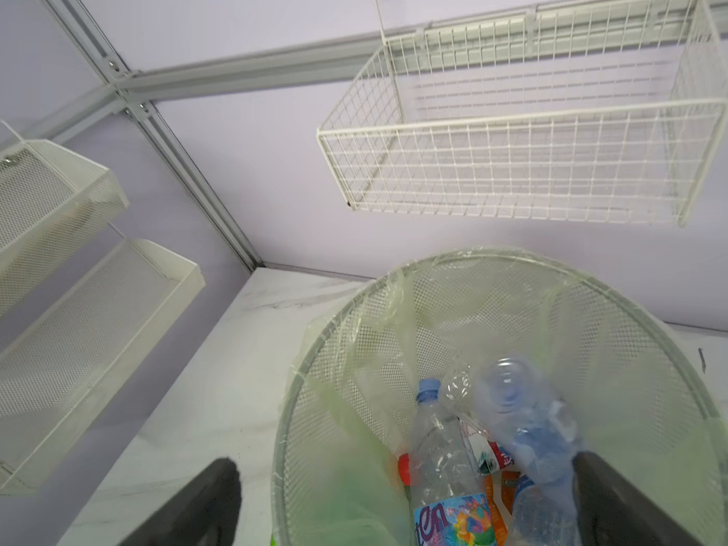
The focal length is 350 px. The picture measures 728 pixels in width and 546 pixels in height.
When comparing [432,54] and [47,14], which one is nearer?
[432,54]

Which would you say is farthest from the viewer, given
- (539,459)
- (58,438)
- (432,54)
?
(58,438)

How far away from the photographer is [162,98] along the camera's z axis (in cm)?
61.5

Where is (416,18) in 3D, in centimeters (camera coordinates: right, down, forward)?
(5.4, -23.9, 34.6)

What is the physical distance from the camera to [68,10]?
21.25 inches

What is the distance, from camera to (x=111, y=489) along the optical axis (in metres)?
0.605

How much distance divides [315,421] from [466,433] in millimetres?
187

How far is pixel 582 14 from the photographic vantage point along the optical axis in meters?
0.274

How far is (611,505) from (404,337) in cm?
25.0

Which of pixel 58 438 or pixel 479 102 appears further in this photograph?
pixel 58 438

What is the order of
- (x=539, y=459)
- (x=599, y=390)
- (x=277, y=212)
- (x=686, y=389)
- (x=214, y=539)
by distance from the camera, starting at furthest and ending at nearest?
(x=277, y=212)
(x=539, y=459)
(x=599, y=390)
(x=686, y=389)
(x=214, y=539)

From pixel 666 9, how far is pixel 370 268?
543 mm

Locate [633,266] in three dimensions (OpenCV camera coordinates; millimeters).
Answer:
(369, -8, 441)

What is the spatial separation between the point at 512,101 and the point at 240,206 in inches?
22.51

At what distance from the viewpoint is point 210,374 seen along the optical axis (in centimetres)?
69.2

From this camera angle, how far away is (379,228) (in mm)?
614

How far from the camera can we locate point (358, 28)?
1.252 ft

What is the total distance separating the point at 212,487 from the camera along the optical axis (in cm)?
8.9

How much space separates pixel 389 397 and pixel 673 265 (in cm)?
40.0

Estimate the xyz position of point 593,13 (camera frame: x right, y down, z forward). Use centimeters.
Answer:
(19.1, -20.2, 27.0)

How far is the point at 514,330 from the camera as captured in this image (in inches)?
11.69

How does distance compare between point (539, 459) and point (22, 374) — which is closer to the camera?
point (539, 459)

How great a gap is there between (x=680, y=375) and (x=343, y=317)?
0.758 feet
